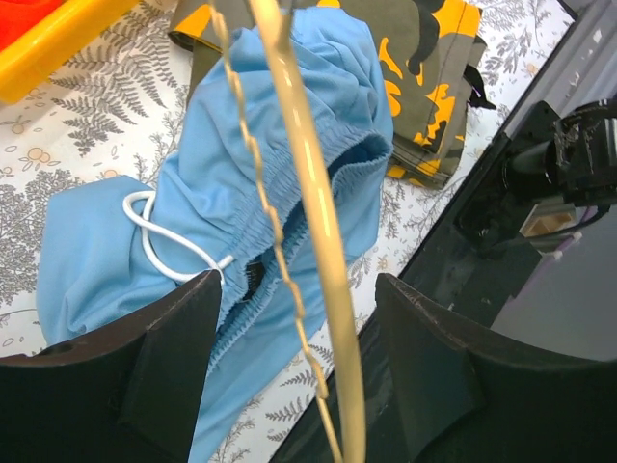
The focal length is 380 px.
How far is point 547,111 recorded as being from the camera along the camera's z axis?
1.485 ft

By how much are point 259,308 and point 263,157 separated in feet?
0.366

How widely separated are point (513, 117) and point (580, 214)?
5.82 inches

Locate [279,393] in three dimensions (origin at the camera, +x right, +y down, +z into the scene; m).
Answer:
(-0.020, 0.146, 0.349)

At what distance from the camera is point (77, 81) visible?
32.3 cm

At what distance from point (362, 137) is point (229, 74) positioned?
0.106 meters

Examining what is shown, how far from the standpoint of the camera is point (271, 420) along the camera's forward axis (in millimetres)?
345

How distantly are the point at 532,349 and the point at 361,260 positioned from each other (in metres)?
0.306

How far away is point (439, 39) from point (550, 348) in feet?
1.210

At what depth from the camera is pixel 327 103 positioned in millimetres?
287

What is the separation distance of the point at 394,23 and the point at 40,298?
39.4 centimetres

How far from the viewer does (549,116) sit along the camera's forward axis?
1.484 feet

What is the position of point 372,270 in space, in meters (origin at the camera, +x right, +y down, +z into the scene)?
(0.072, 0.036, 0.383)

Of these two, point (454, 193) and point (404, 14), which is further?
point (454, 193)

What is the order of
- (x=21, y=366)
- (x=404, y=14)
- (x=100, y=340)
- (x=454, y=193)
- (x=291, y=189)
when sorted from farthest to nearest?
(x=454, y=193) → (x=404, y=14) → (x=291, y=189) → (x=100, y=340) → (x=21, y=366)

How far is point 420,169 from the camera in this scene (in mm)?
370

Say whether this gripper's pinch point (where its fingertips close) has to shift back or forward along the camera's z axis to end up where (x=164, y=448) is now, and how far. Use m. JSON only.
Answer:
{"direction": "back", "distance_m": 0.058}

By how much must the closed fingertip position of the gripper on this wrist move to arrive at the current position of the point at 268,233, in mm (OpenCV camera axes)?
(-22, -19, 127)

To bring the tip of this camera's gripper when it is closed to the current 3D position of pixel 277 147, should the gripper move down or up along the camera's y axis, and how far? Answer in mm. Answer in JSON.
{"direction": "up", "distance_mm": 83}

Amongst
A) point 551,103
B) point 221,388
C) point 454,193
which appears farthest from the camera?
point 551,103

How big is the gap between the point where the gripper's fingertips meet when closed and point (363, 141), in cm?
15.6

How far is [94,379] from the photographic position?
0.199 ft

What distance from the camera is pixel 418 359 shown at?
0.097m

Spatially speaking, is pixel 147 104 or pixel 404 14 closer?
pixel 147 104

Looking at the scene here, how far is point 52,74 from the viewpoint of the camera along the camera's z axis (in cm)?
31.8

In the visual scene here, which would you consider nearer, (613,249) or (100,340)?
(100,340)

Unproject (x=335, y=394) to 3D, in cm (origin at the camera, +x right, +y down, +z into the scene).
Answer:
(3.4, 15.3, 36.4)
